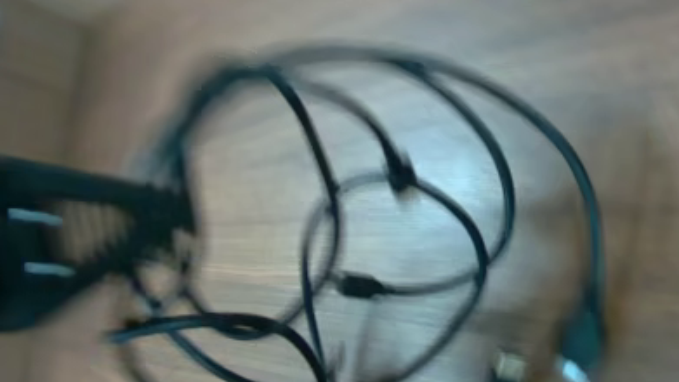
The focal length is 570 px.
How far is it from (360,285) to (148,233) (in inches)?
6.52

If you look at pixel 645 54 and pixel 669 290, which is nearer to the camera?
pixel 669 290

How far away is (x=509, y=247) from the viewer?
303mm

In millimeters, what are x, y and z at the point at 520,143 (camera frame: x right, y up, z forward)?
(103, 27, 313)

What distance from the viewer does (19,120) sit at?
2.993 ft

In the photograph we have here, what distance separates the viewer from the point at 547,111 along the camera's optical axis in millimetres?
303

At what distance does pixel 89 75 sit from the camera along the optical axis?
921mm

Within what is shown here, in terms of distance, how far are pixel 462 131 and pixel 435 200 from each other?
1.83 inches

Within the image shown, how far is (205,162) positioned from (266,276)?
0.561ft

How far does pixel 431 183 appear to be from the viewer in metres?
0.357

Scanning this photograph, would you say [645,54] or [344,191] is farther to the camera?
[344,191]

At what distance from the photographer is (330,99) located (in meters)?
0.455

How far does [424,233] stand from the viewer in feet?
1.155

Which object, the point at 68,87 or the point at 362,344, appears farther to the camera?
the point at 68,87

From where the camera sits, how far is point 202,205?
57.8 cm

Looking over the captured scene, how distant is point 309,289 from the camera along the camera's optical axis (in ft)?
1.399

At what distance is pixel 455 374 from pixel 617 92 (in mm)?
177

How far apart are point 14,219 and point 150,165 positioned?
48.2 centimetres

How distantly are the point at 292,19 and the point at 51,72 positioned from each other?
578 mm

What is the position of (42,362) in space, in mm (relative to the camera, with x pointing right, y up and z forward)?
(-417, -245, 842)

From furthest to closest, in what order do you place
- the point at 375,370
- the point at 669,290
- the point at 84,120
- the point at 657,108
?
1. the point at 84,120
2. the point at 375,370
3. the point at 657,108
4. the point at 669,290

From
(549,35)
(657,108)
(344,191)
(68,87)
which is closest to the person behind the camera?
(657,108)

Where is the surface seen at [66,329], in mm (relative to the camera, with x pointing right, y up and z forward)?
(-361, -187, 795)
